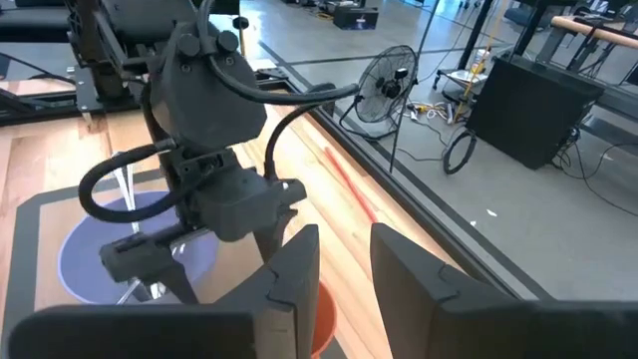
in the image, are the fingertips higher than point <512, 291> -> Yep.
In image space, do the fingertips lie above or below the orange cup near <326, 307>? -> Above.
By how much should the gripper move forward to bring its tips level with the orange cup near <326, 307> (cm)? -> 12.5
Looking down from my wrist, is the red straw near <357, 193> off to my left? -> Nope.
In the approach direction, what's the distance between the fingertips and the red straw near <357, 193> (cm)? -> 40.1
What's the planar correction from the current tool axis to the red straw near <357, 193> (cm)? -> right by 5.7, down by 15.4
